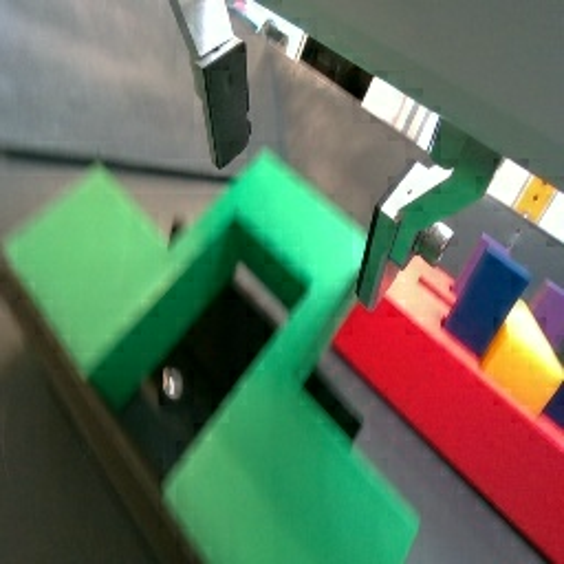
If I'm looking through this camera, how far away is pixel (373, 532)? Measure in cm. Round it. Number only.
10
How far away does pixel (183, 417) sit from the point where this was shot? Measure in cm. Round it. Number only.
15
Compare the depth of pixel (45, 172) and pixel (432, 126); which is closer to the camera?
pixel (45, 172)
I need to know: is pixel (106, 465) nearer the camera than pixel (144, 168) is? Yes or no?
yes
